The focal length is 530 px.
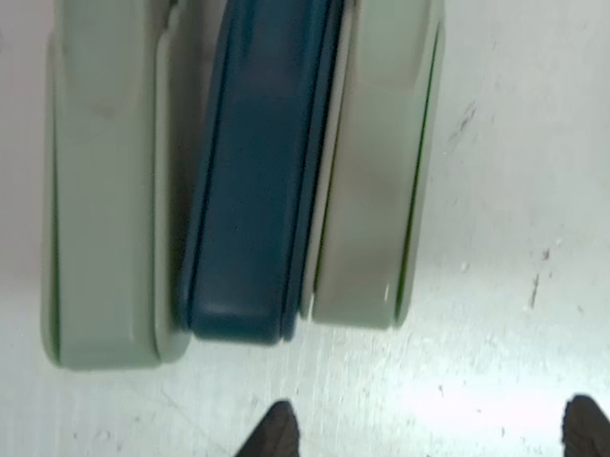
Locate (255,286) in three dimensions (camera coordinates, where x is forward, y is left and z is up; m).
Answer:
(0.133, 0.010, -0.012)

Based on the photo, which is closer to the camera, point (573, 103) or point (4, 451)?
point (573, 103)

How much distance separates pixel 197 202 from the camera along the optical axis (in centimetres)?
13.2

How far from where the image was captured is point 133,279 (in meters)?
0.13

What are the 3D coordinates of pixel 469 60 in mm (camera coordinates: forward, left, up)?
(151, -50, 47)

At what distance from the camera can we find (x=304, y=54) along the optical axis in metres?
0.12

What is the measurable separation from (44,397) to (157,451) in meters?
0.03

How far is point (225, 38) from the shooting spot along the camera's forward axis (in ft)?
0.41

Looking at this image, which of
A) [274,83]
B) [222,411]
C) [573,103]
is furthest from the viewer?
[222,411]

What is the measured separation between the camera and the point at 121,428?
0.17m

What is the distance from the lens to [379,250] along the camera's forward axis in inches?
5.24

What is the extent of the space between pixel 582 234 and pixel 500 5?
0.07m

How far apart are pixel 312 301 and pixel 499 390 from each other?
0.238 ft

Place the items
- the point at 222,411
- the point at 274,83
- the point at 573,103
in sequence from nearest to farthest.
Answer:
the point at 274,83 < the point at 573,103 < the point at 222,411

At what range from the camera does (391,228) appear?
13.2 centimetres

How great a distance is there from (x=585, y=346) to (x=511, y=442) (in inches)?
1.44

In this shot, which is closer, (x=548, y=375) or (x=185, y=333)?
(x=185, y=333)

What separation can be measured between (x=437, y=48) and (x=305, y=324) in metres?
0.09

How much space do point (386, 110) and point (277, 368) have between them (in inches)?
3.22

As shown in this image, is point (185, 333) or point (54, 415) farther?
point (54, 415)

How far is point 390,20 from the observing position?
0.396ft

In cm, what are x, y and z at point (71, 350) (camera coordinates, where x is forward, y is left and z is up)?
(13.8, 4.9, -2.3)

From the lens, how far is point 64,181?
130mm
